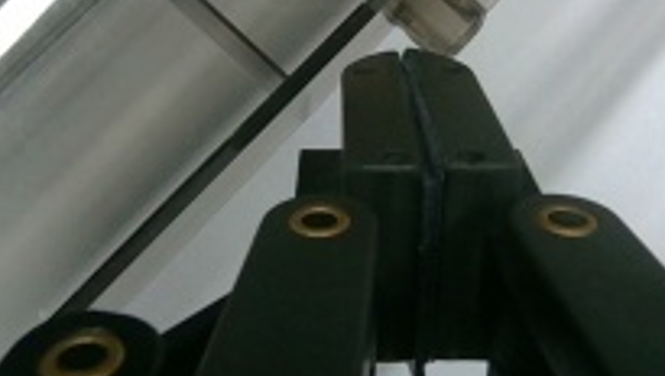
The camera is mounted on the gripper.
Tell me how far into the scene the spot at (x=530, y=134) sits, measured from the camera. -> Roughly 18.5 cm.
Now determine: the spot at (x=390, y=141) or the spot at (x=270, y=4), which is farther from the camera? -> The spot at (x=270, y=4).
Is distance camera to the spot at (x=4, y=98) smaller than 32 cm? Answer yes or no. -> Yes.
